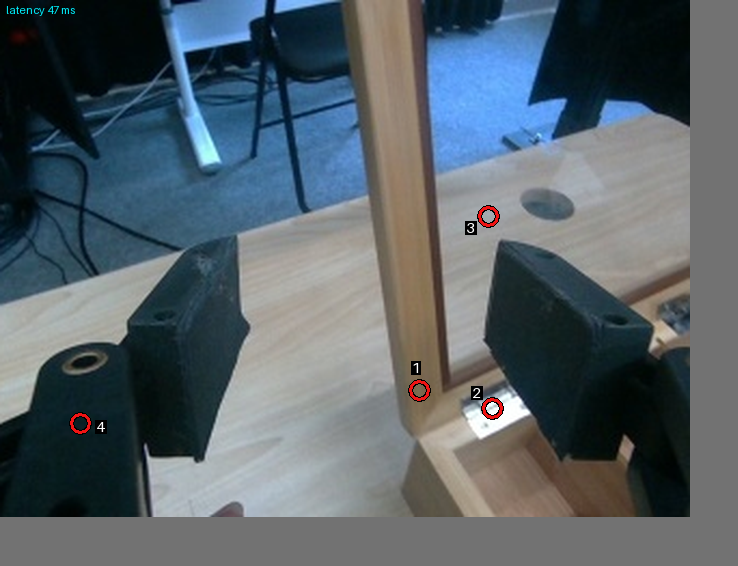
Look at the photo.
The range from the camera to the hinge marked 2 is 23.2 centimetres.
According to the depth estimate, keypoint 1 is 21.5 centimetres from the camera.
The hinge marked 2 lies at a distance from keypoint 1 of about 4.4 centimetres.
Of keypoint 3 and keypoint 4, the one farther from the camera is keypoint 3.
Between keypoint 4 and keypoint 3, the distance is 17.9 centimetres.
